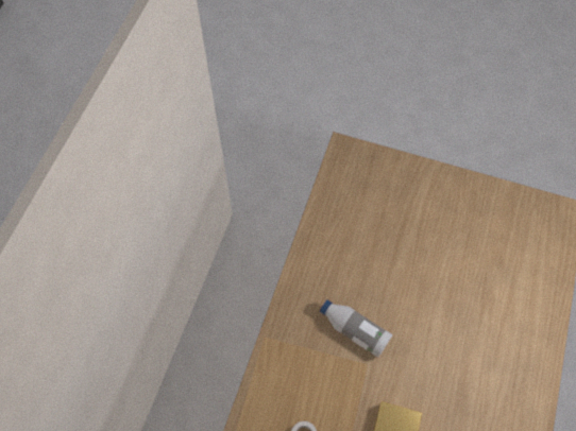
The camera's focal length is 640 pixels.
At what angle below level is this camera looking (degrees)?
63
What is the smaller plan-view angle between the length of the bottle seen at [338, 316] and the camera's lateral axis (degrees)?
35
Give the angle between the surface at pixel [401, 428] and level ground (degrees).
0
